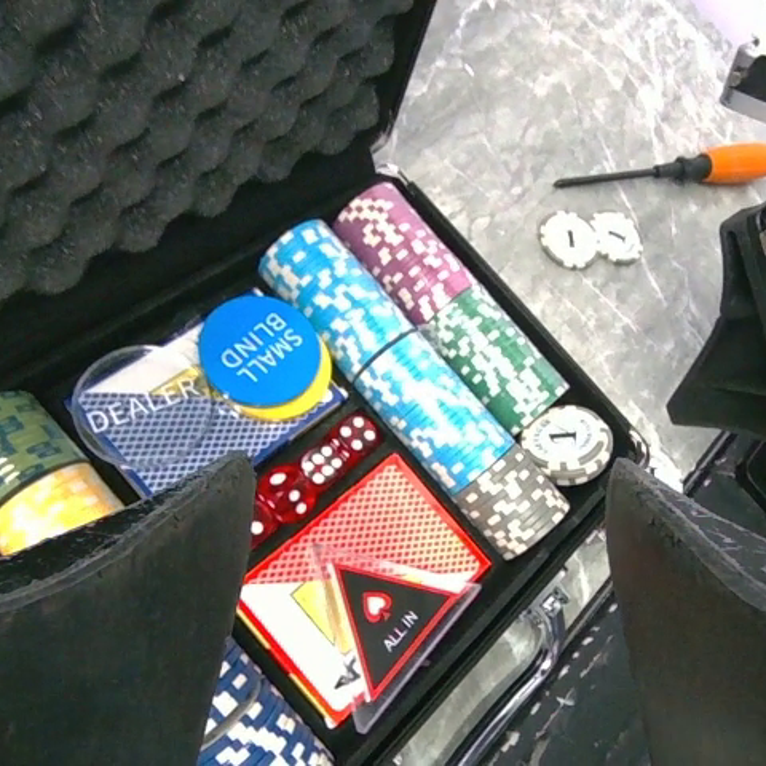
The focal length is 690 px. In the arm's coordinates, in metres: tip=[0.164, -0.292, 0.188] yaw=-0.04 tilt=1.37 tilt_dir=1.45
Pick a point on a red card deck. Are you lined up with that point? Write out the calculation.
Red card deck: at (367, 535)
Spot straight below the gripper: (304, 583)
Error right in the picture ~ 0.024 m
Error up in the picture ~ 0.022 m
Picture right, in the arm's axes = (cos(yaw), sin(yaw)) = (cos(-0.04), sin(-0.04)) = (0.999, -0.040)
Picture up, in the arm's axes = (-sin(yaw), cos(yaw)) = (0.040, 0.999)
Move = error right * picture right + error up * picture up = 0.024 * (0.999, -0.040) + 0.022 * (0.040, 0.999) = (0.025, 0.021) m
New position = tip + move = (0.164, -0.292) + (0.025, 0.021) = (0.189, -0.271) m
Length of the move = sqrt(0.025**2 + 0.021**2) = 0.033 m
Lined up (within 0.02 m)? 0.033 >= 0.02, so no
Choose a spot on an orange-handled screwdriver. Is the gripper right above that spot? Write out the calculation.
Orange-handled screwdriver: at (685, 166)
Spot straight below the gripper: (304, 583)
Error right in the picture ~ 0.230 m
Error up in the picture ~ 0.299 m
Picture right, in the arm's axes = (cos(yaw), sin(yaw)) = (cos(-0.04), sin(-0.04)) = (0.999, -0.040)
Picture up, in the arm's axes = (-sin(yaw), cos(yaw)) = (0.040, 0.999)
Move = error right * picture right + error up * picture up = 0.230 * (0.999, -0.040) + 0.299 * (0.040, 0.999) = (0.242, 0.290) m
New position = tip + move = (0.164, -0.292) + (0.242, 0.290) = (0.406, -0.002) m
Length of the move = sqrt(0.242**2 + 0.290**2) = 0.378 m
Lined up (within 0.02 m)? 0.378 >= 0.02, so no
